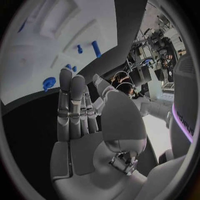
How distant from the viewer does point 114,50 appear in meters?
0.26

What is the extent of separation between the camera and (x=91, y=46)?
162 millimetres

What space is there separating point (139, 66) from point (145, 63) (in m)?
0.40

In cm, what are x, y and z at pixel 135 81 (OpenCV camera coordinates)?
(82.8, -33.3, 109.0)

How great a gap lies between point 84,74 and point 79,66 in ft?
0.52

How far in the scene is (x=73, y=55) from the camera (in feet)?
0.52

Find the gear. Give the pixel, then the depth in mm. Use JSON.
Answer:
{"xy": [49, 82], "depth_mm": 186}

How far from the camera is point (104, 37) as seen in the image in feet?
0.47

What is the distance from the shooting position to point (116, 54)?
1.014ft

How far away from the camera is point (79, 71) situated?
0.30 meters

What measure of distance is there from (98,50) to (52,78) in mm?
206

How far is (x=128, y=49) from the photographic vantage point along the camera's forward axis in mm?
286

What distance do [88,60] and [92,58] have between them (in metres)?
0.02

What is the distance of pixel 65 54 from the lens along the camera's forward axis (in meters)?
0.14

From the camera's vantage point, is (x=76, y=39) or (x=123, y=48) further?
(x=123, y=48)

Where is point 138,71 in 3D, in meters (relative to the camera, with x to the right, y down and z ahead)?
(0.842, -0.473, 0.955)

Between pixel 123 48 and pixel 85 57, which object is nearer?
pixel 85 57

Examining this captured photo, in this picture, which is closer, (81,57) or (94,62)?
(81,57)
